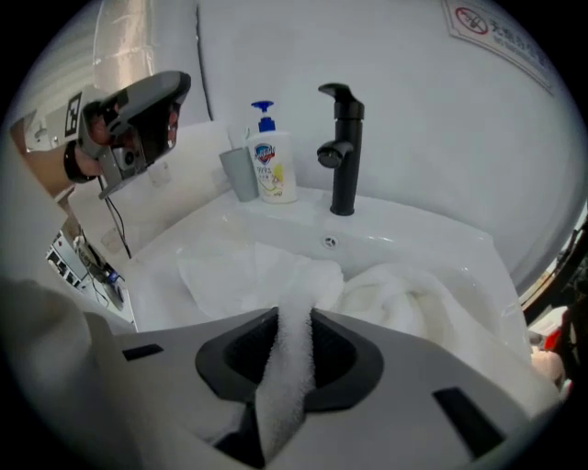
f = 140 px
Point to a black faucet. 342,151
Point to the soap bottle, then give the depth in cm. 273,166, 24.7 centimetres
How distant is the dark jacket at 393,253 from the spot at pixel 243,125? I can't see the dark jacket here.
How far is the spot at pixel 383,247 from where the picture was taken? It's roughly 19.0 centimetres from the lens.
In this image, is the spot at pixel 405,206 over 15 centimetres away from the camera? Yes
